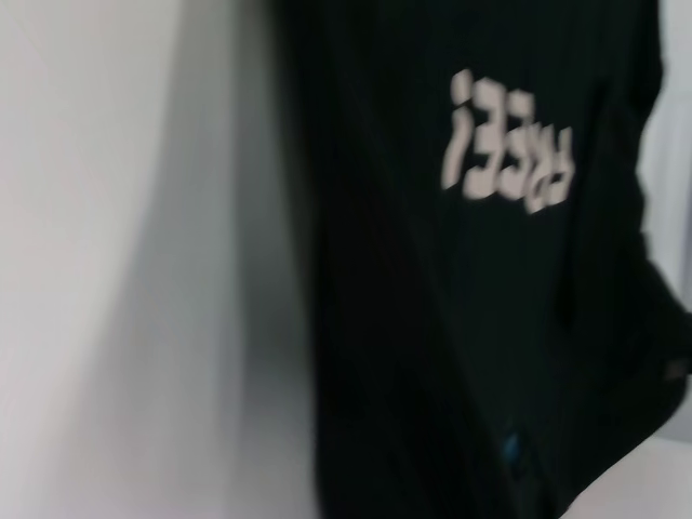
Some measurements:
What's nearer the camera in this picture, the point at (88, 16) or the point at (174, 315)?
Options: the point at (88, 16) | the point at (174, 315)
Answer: the point at (88, 16)
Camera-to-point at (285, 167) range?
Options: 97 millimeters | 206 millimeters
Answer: 206 millimeters
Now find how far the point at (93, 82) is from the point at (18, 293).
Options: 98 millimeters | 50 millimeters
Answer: 50 millimeters
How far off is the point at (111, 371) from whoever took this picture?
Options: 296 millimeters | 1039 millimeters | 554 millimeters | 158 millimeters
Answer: 158 millimeters
